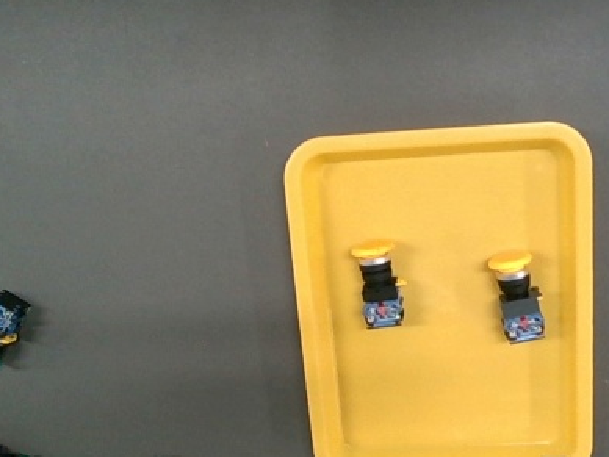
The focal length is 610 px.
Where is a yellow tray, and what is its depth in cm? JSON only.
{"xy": [421, 401], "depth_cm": 59.8}
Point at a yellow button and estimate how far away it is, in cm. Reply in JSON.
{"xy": [504, 263], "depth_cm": 52.9}
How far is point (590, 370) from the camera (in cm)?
55.1
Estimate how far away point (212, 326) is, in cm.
60.3
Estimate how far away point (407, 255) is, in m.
0.569
